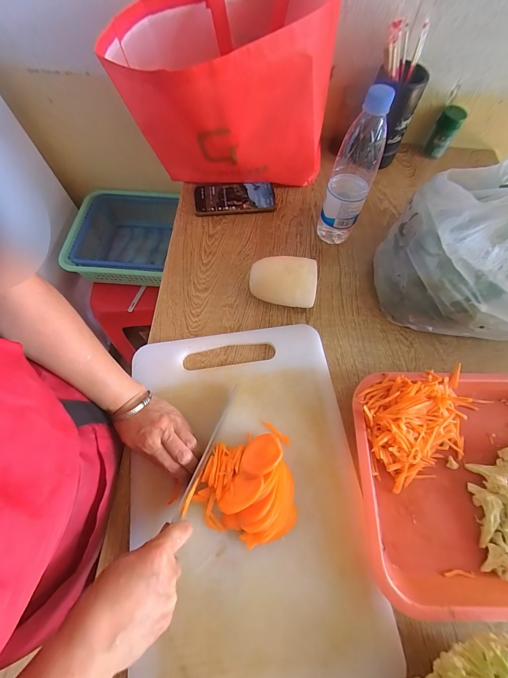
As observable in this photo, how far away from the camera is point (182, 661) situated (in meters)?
0.306

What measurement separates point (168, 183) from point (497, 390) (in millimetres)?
918

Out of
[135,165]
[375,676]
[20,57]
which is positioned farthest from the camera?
[135,165]

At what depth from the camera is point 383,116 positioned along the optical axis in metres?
0.373

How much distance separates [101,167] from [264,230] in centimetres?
60.0

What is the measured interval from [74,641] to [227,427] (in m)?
0.233

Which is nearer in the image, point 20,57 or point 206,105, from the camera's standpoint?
point 206,105

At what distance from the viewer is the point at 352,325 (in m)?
0.481

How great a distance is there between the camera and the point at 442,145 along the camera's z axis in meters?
0.634

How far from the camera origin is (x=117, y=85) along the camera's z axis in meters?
0.459

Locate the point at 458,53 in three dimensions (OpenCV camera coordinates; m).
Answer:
(0.384, -0.535, 0.533)

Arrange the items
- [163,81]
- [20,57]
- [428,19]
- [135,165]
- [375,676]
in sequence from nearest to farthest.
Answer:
[375,676], [163,81], [428,19], [20,57], [135,165]

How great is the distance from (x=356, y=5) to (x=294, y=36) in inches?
8.98

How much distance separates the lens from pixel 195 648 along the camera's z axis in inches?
12.26

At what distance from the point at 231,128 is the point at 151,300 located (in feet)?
1.654

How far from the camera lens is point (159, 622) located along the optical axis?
25.0 cm

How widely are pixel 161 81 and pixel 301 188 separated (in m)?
0.326

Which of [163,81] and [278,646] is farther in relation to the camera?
[163,81]

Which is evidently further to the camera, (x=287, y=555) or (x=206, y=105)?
(x=206, y=105)

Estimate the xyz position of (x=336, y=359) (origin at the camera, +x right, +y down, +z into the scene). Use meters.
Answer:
(0.133, 0.033, 0.457)

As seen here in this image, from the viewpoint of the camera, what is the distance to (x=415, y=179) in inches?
24.77

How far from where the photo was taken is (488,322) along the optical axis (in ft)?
1.239

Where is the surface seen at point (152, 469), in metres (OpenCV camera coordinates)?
(-0.134, 0.172, 0.374)
